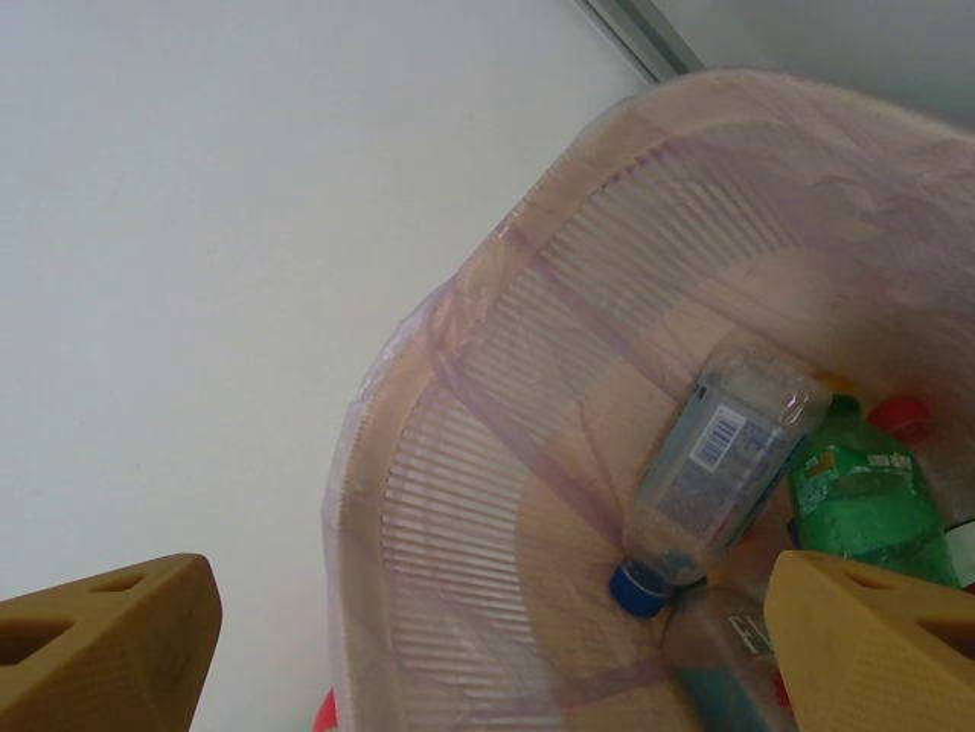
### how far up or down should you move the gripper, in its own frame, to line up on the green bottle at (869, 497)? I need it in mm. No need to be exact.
Down: 111 mm.

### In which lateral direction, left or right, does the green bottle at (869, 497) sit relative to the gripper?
Right.

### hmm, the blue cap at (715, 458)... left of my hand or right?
Right.

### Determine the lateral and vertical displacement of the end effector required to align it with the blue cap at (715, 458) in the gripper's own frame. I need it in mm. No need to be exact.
Right: 113 mm, down: 104 mm.

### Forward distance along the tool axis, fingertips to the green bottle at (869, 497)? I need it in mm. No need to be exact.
158 mm.

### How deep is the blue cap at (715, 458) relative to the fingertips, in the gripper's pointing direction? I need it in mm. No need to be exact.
181 mm.

